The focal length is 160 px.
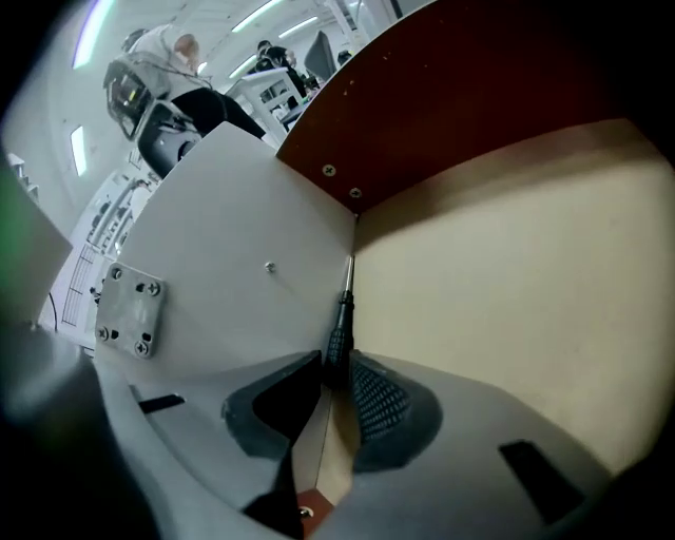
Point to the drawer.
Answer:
(506,265)

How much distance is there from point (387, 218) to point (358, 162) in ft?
0.172

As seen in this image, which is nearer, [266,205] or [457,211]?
[457,211]

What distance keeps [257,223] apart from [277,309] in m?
0.060

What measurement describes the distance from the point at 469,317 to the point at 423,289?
0.031 m

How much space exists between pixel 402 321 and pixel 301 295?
7.0 centimetres

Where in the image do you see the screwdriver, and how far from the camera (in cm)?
(340, 317), 13.1 cm

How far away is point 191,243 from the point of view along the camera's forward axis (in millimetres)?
70

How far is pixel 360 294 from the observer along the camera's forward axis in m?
0.137

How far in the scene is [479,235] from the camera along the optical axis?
0.072m

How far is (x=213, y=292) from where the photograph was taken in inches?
2.92

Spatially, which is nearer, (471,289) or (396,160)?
(471,289)

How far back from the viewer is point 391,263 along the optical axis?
114 mm

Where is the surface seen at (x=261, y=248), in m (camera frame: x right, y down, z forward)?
(-0.050, -0.016, 0.100)

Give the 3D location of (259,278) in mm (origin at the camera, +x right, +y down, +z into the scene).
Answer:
(-48, 4, 96)

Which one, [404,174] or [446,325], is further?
[404,174]

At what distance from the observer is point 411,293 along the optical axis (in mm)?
95

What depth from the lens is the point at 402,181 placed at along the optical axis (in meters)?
0.118

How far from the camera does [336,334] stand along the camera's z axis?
0.125 m
